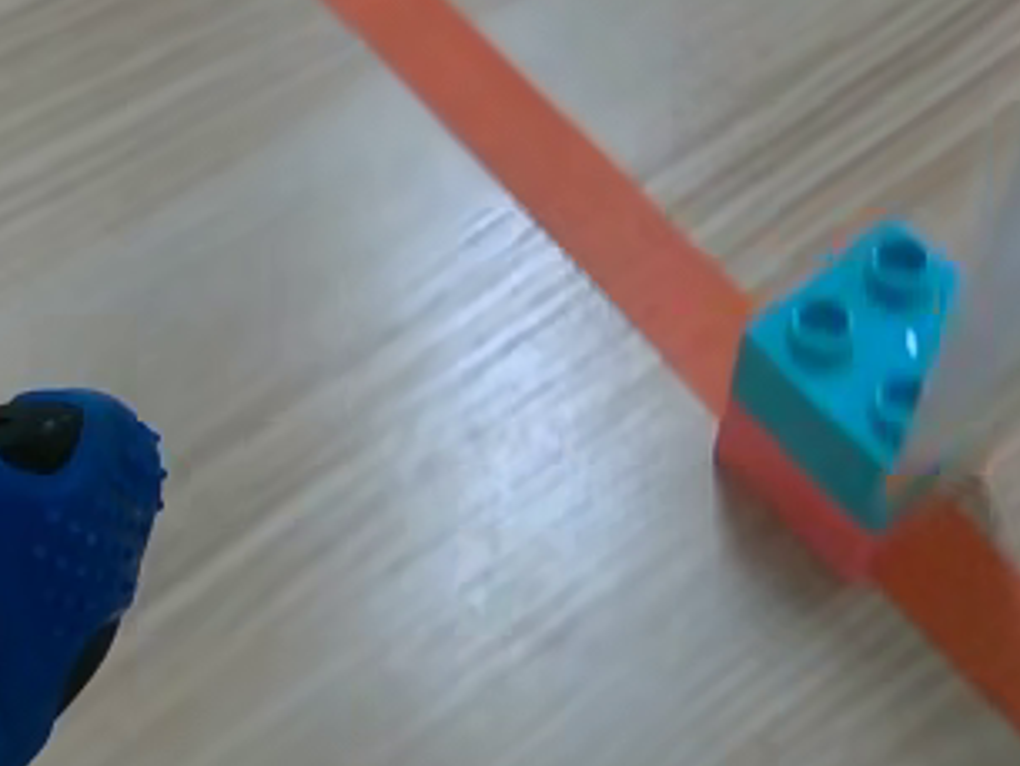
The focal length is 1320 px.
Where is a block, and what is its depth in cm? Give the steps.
Location: (847, 369)
Edges: (802, 471), (877, 228)
Size in the image = sqrt((877 - 802)^2 + (471 - 228)^2) = 254 px
Actual size ≈ 3.7 cm
Depth = focal length * actual size / size in the image = 1320 * 3.7 / 254 = 19.2 cm
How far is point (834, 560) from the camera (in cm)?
20.7
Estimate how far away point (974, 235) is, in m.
0.24
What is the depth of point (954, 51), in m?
0.26
